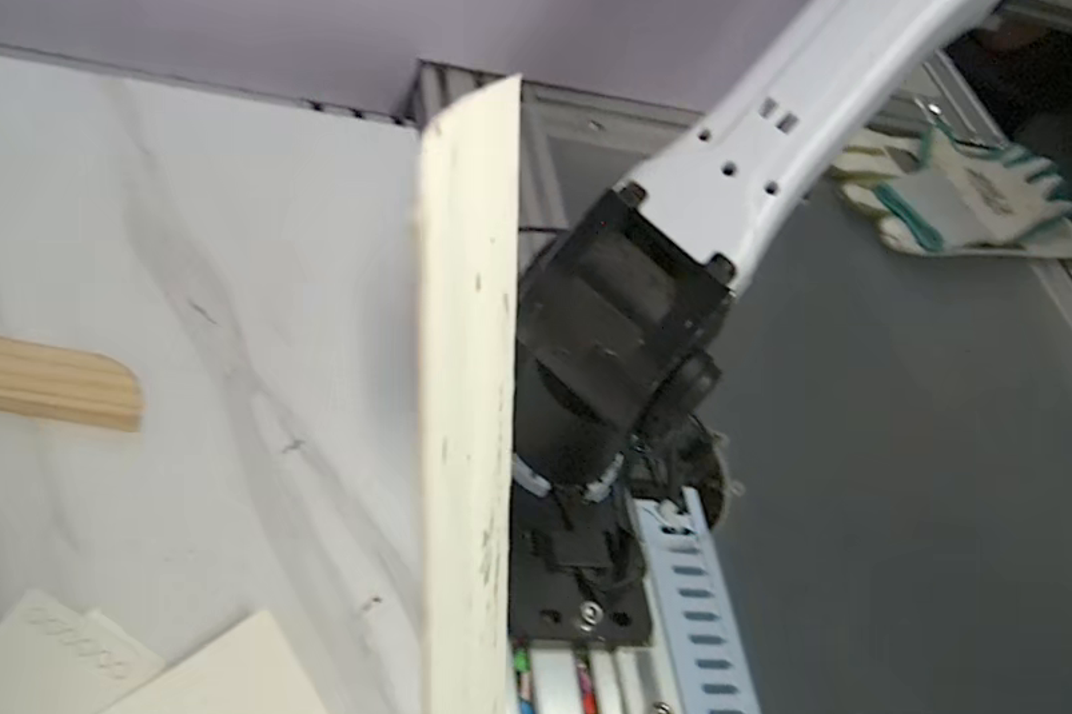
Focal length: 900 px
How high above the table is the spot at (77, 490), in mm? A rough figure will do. 0 mm
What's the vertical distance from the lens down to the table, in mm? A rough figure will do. 376 mm
